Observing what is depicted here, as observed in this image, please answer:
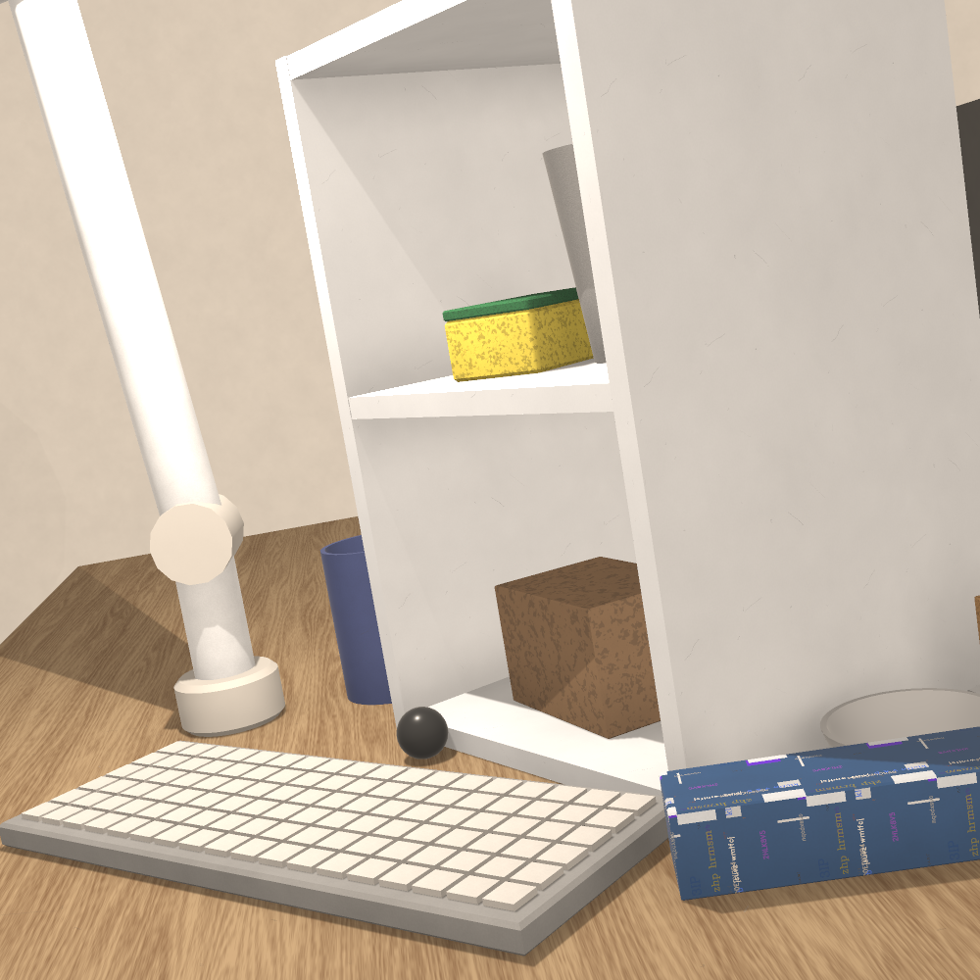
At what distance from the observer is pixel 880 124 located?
2.313 feet

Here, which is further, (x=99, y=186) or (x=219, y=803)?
(x=99, y=186)

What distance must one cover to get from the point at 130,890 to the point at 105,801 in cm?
9.3

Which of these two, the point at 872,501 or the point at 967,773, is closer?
the point at 967,773

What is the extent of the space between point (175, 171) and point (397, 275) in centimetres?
251.2

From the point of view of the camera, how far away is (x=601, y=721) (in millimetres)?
741

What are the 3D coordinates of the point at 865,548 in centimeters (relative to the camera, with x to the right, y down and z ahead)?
(19.0, 3.0, 70.7)

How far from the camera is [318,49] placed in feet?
2.474

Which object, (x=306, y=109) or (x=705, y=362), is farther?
(x=306, y=109)

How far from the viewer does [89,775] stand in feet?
2.855

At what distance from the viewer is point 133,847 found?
69.4 cm

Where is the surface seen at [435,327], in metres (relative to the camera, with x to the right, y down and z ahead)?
(-0.033, -0.098, 0.845)

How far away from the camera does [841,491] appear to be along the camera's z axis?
695 mm

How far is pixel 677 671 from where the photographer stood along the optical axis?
0.633m

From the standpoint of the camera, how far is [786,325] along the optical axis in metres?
0.669

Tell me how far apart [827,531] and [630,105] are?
0.230m

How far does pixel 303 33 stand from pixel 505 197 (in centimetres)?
245.9
